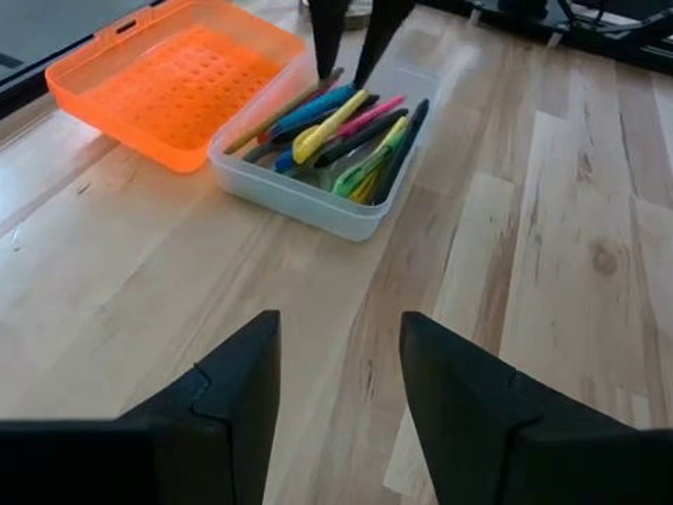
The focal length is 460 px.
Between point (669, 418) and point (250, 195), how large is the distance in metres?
0.290

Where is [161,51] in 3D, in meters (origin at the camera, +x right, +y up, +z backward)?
(-0.163, 0.187, -0.412)

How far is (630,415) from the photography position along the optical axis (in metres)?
0.268

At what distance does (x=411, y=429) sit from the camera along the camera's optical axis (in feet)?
0.783

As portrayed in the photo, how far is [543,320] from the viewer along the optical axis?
0.996 ft

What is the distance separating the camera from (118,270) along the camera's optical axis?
0.272m

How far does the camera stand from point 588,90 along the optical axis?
0.548 meters

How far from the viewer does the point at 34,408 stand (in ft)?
0.689

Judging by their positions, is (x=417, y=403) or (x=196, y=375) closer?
(x=196, y=375)

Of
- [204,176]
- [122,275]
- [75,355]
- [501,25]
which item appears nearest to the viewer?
[75,355]

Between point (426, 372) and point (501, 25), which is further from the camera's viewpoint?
point (501, 25)

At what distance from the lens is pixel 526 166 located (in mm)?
421

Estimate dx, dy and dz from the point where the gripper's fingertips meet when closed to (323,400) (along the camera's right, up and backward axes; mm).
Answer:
(-10, -59, -131)

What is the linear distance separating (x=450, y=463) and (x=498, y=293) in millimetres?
249

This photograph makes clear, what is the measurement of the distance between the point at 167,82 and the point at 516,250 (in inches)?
12.64

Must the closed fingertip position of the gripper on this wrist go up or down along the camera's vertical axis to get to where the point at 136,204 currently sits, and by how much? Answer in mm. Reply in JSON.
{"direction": "up", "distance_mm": 54}

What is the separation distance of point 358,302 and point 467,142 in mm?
225

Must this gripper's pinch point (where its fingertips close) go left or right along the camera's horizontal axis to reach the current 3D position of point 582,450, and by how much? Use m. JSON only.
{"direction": "right", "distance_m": 0.023}

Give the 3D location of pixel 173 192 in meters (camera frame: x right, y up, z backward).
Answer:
(-0.119, 0.043, -0.323)

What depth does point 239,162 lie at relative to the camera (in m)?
0.304

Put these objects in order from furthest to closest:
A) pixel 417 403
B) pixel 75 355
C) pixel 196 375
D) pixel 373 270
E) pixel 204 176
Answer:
pixel 204 176, pixel 373 270, pixel 75 355, pixel 417 403, pixel 196 375

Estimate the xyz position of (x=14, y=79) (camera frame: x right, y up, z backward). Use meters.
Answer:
(-0.265, 0.143, -0.354)

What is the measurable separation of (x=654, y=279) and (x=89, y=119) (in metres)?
0.430

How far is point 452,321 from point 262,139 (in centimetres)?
19.8

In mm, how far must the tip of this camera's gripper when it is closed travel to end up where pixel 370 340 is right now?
165

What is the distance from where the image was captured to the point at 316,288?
28.9 cm

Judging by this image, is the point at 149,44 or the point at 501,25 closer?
the point at 149,44
